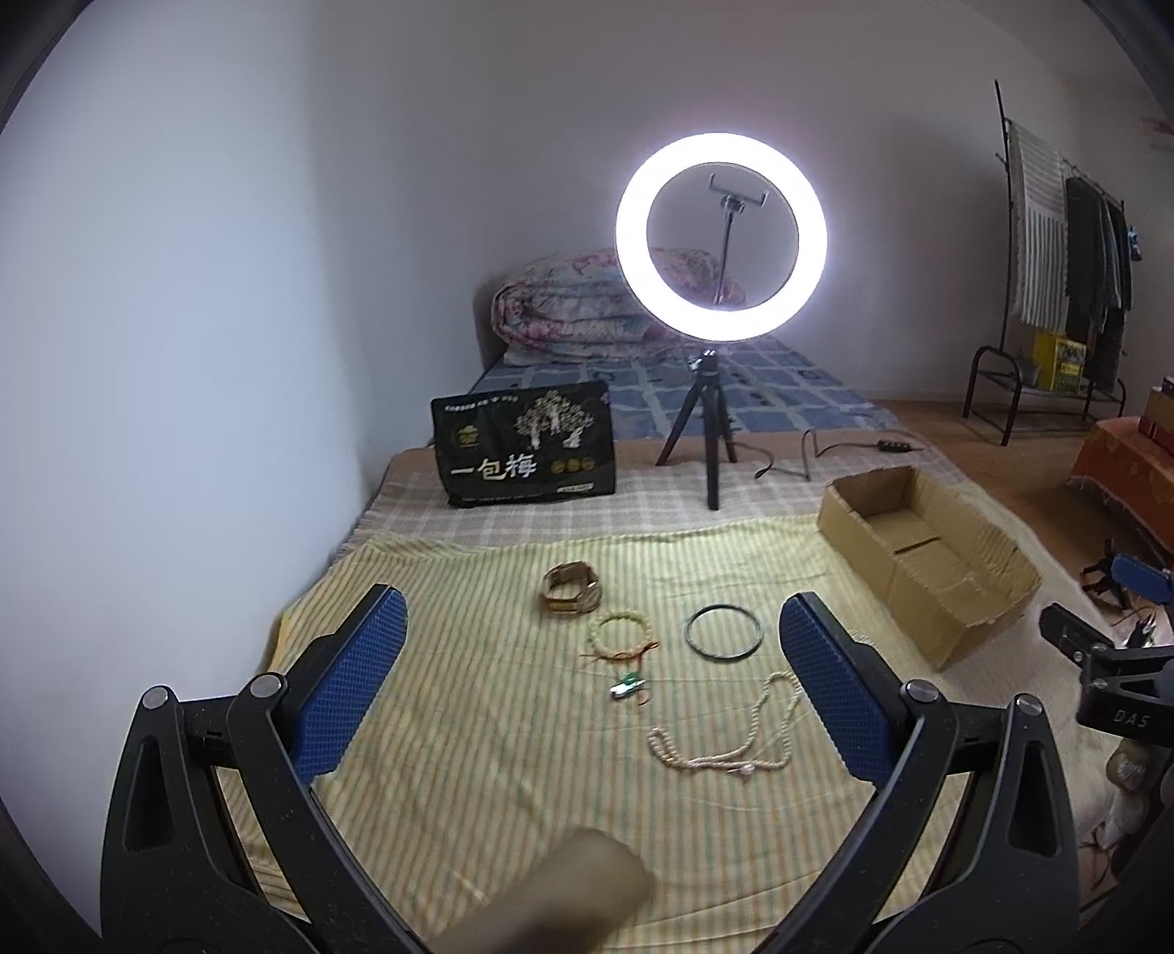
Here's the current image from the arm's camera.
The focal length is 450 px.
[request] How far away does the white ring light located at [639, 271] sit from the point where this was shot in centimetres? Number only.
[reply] 49.8
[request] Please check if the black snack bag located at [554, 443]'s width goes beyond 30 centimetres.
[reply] Nope
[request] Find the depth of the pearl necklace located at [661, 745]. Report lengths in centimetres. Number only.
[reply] 28.5
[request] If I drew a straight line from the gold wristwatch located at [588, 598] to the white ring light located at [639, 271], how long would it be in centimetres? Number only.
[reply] 36.9
